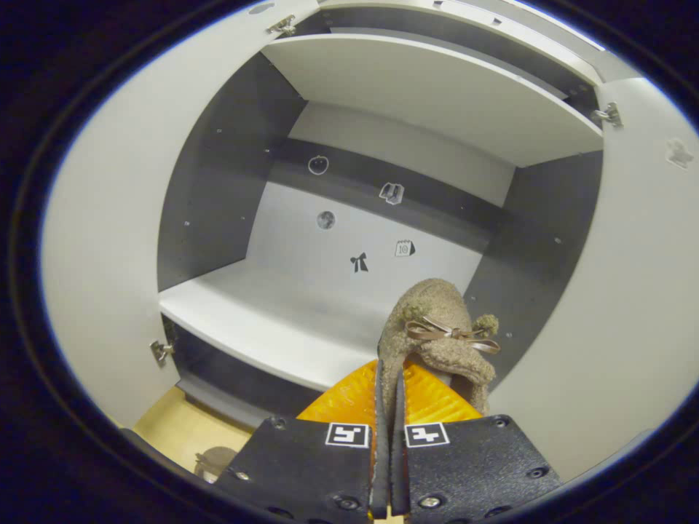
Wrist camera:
Along the camera's viewing axis, the point at (420, 198) is 43.9 centimetres out.
The distance from the camera to the point at (513, 324) is 24.1 centimetres.
The point at (306, 206) lies at a distance from the point at (420, 198) of about 23.7 centimetres.
The estimated depth of the point at (287, 140) from the camera is 45.7 centimetres.
The point at (539, 280) appears at a camera distance of 22.2 centimetres.
The point at (306, 206) has a depth from the camera of 48.0 centimetres.
